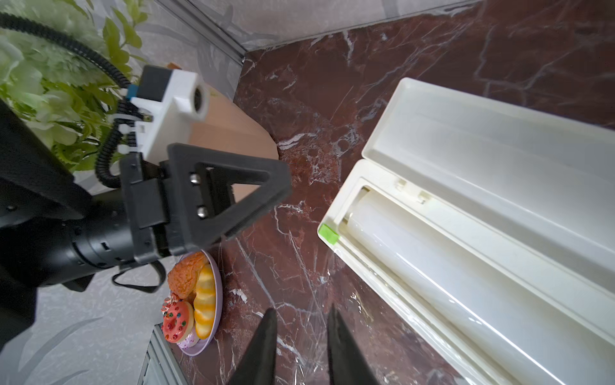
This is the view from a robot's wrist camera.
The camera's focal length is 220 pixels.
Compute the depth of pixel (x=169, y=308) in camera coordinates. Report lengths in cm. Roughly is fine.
44
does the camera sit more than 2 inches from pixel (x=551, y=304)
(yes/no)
Yes.
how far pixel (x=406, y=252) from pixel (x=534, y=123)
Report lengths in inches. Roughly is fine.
5
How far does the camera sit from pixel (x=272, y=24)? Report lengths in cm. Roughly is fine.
44
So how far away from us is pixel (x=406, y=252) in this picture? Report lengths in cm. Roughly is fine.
19
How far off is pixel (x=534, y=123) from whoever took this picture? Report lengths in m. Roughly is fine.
0.14
